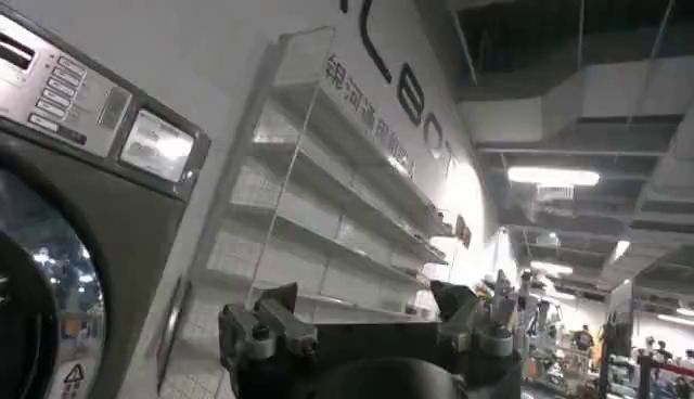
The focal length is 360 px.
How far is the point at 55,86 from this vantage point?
418 mm

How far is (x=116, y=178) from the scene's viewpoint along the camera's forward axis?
0.49 meters

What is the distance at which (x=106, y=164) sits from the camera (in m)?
0.47

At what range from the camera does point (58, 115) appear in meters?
0.42

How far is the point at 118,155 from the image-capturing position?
1.596ft

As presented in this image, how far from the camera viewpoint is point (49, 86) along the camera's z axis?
413 millimetres
